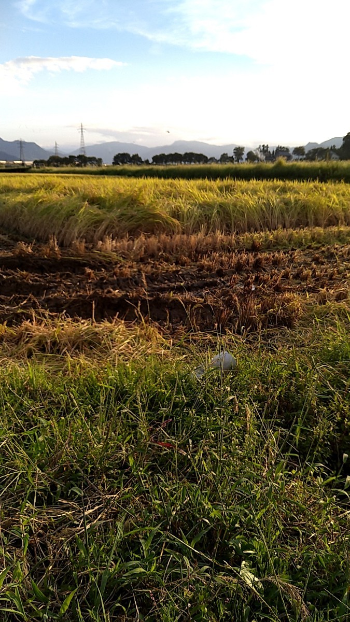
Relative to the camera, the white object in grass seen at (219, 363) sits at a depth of 288.9 centimetres.
